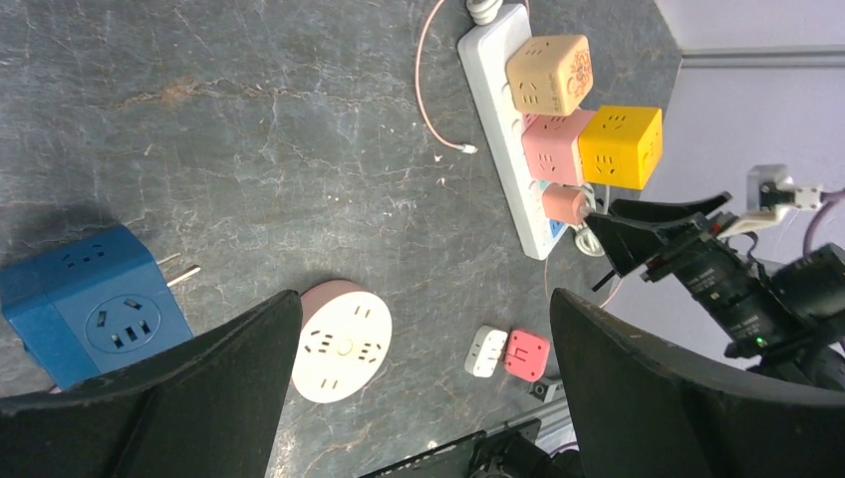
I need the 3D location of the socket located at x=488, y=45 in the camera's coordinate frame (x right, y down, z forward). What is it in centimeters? (5.3, -17.6, 38.6)
